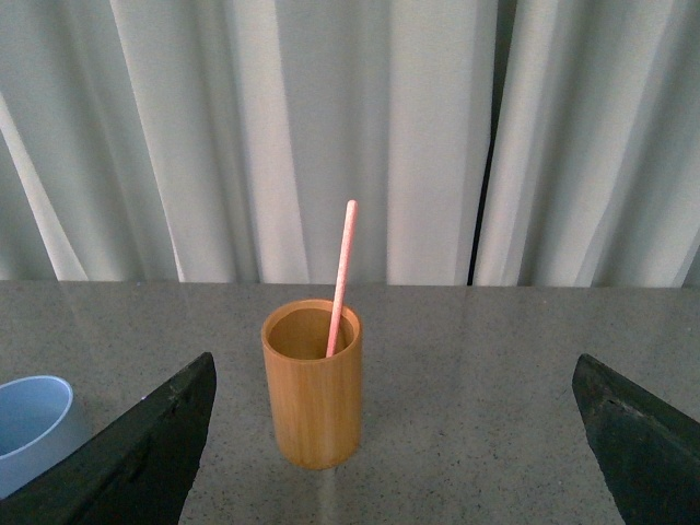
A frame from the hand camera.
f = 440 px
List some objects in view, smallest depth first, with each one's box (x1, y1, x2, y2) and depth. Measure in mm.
orange cup: [261, 299, 362, 469]; 334 mm
light blue cup: [0, 376, 91, 499]; 357 mm
pink stick: [326, 200, 358, 358]; 364 mm
gray curtain: [0, 0, 700, 287]; 552 mm

